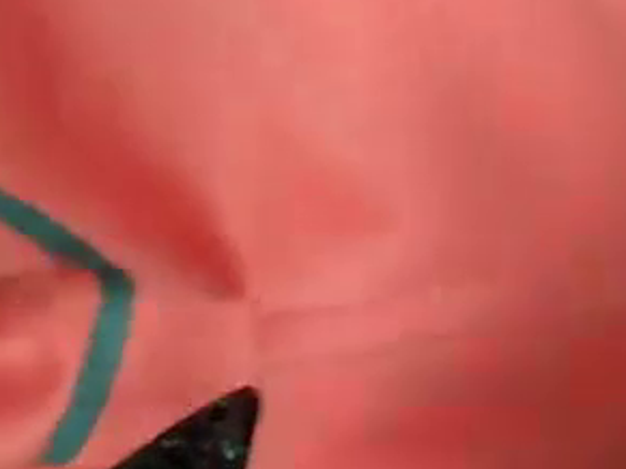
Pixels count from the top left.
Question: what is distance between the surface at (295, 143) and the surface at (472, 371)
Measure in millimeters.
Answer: about 38 millimeters

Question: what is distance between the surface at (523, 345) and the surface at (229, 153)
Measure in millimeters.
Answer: about 46 millimeters

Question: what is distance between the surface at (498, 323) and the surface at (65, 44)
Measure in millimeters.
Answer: about 64 millimeters

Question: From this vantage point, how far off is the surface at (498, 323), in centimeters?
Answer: about 12.7 centimeters

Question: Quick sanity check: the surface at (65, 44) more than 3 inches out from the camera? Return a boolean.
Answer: true

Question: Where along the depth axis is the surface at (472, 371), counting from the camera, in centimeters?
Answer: about 12.8 centimeters

